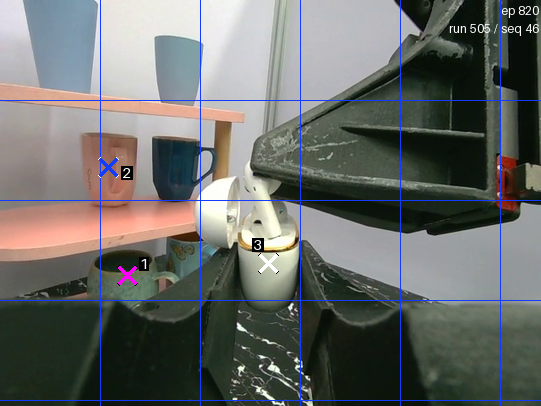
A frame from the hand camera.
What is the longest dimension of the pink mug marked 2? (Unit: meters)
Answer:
0.114 metres
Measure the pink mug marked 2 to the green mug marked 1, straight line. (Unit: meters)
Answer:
0.163 metres
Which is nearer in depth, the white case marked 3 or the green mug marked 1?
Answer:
The white case
